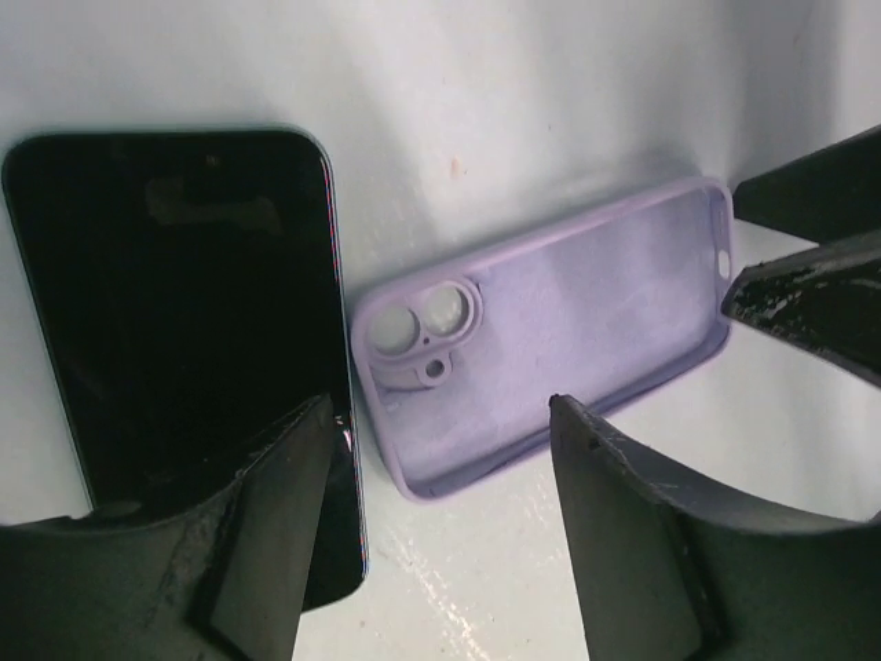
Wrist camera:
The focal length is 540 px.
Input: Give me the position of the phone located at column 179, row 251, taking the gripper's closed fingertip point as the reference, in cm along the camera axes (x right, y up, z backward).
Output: [-5.9, 3.6, 2.5]
